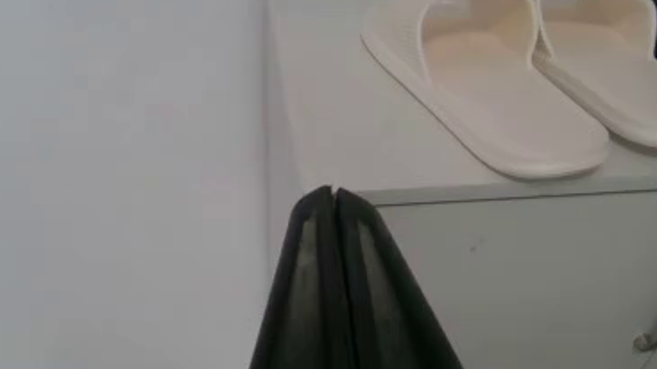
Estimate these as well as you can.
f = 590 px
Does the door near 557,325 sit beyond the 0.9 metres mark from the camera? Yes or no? no
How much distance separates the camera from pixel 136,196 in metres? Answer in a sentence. In this image, the depth of pixel 136,196 is roughly 0.64 metres.
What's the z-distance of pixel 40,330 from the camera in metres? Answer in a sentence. Seen from the camera, pixel 40,330 lies at a depth of 0.73 metres.
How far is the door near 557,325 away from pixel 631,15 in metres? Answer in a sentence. The distance from the door near 557,325 to pixel 631,15 is 0.21 metres.
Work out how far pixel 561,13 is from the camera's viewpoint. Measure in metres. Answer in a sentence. The scene depth at pixel 561,13 is 0.41 metres.
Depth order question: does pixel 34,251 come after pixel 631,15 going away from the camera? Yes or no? yes
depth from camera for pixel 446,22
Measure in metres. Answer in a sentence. Pixel 446,22 appears at a camera distance of 0.39 metres.
